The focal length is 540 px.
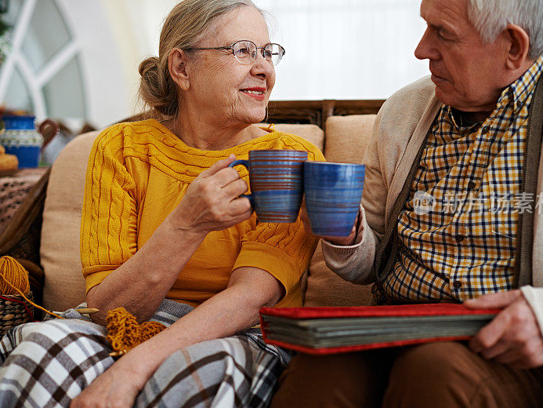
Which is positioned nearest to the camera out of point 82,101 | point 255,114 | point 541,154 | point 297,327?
point 297,327

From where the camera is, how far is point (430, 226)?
1.16 meters

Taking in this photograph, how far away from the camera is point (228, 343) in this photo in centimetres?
101

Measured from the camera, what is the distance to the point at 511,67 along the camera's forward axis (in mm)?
1054

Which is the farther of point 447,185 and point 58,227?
point 58,227

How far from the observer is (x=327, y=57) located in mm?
4101

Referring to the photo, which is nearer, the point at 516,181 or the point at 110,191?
the point at 516,181

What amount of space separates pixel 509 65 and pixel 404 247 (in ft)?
1.42

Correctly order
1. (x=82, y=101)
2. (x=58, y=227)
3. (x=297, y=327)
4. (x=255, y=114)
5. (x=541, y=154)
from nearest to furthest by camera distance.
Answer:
(x=297, y=327) < (x=541, y=154) < (x=255, y=114) < (x=58, y=227) < (x=82, y=101)

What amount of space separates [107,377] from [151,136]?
2.00ft

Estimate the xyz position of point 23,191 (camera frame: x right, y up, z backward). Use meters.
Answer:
(-0.87, 0.05, -1.91)

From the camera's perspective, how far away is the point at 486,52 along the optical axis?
105 cm

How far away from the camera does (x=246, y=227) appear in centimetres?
128

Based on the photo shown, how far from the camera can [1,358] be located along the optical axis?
1092 millimetres

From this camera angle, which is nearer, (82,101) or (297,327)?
(297,327)

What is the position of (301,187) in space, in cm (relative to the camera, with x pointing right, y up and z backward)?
(5, 3, -95)

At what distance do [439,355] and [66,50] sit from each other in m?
5.05

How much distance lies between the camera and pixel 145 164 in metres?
1.33

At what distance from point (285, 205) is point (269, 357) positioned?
312mm

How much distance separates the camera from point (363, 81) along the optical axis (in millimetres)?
4042

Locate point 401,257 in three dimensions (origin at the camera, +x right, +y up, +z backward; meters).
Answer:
(0.29, -0.12, -1.23)

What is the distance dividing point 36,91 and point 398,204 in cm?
488

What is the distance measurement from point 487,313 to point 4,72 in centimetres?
535
